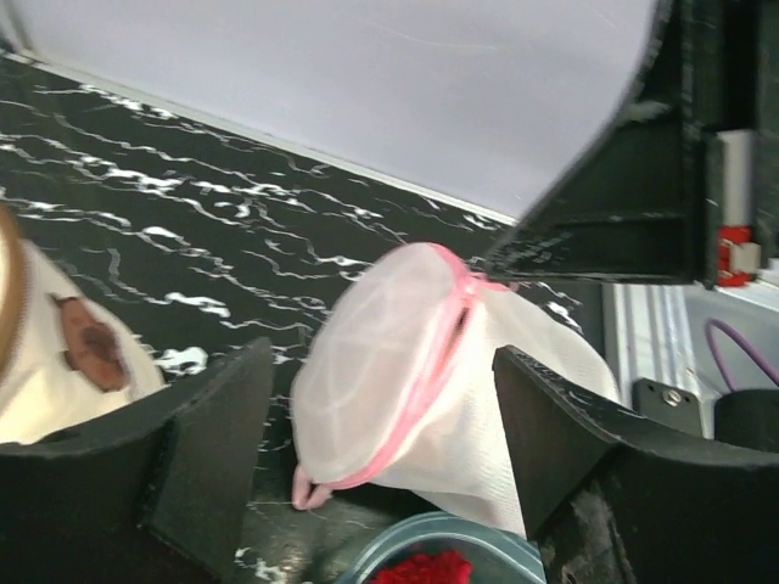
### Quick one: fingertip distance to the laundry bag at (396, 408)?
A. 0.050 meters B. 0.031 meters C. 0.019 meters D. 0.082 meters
D. 0.082 meters

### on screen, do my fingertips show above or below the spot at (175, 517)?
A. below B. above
B. above

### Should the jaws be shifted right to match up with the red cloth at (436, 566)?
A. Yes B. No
A. Yes

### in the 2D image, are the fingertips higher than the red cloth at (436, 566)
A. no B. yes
B. yes

